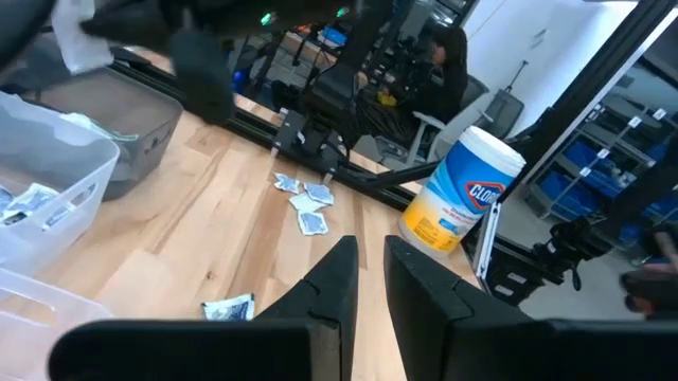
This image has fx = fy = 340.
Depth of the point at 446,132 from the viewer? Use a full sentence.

The point at 446,132 has a depth from the camera of 226 cm.

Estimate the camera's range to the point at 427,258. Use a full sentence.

The camera is separated from the point at 427,258 by 9 cm.

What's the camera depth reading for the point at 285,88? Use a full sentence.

The point at 285,88 lies at roughly 256 cm from the camera.

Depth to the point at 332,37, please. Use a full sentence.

Relative to the camera, the point at 332,37 sits at a depth of 189 cm.

